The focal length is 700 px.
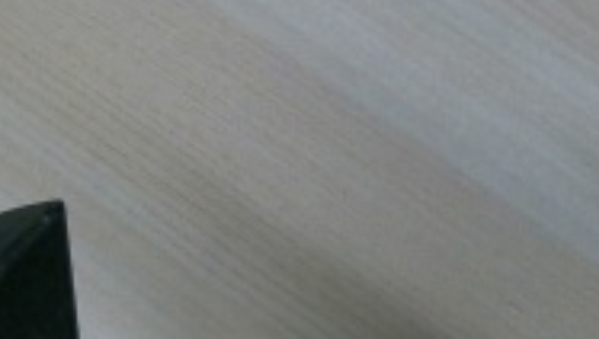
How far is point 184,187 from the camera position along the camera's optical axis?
0.155 meters

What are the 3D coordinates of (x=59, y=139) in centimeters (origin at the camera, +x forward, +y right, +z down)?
(15.9, -5.4, -0.7)

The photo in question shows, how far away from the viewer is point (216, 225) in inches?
6.03

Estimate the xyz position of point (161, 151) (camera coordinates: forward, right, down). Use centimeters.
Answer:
(15.7, -3.1, -0.4)

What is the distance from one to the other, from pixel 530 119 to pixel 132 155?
8.9 centimetres

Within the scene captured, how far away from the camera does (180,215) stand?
0.154 metres

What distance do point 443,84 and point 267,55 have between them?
1.60 inches

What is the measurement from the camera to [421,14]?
161mm

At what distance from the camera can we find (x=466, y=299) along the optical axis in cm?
14.7

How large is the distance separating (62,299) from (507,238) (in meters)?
0.096

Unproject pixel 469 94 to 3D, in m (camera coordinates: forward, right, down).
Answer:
(0.156, 0.038, -0.017)

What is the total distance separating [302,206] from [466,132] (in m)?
0.040

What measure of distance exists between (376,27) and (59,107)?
0.246 ft

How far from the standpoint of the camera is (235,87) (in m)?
0.160

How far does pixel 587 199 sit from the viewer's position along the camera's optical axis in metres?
0.150

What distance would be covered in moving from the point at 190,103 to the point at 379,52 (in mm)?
45

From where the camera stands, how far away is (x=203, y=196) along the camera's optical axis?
0.155m

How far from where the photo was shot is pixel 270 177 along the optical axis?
0.155 m
